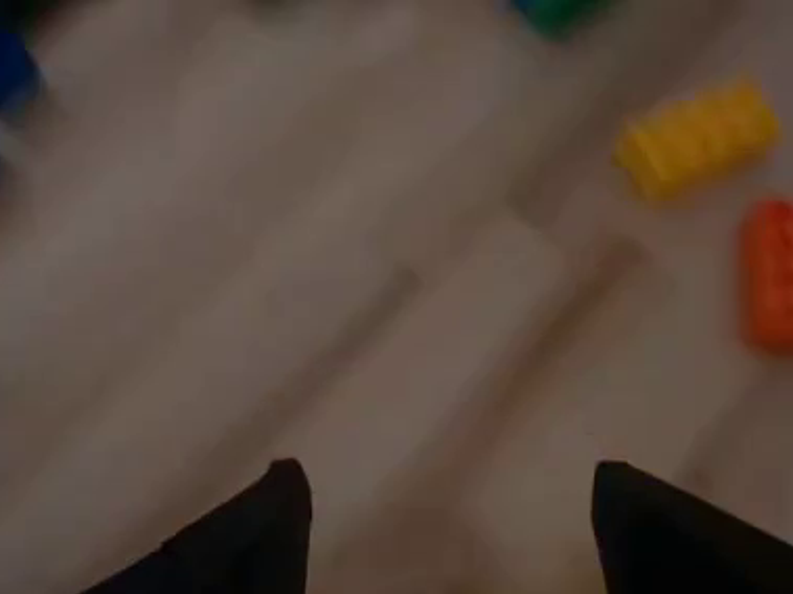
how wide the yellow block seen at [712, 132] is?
About 3.7 cm.
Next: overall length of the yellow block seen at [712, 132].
About 6.9 cm.
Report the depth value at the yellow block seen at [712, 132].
About 30.1 cm.
